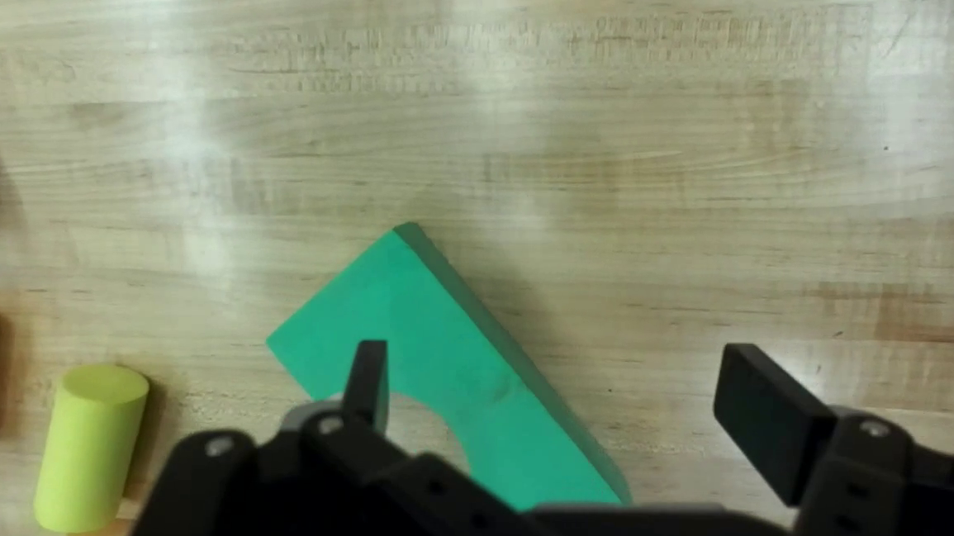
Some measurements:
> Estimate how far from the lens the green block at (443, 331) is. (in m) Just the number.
0.243
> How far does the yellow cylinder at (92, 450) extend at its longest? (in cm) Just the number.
8.5
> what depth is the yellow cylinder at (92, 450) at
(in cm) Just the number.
29.1
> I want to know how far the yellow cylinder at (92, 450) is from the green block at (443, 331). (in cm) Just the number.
18.5
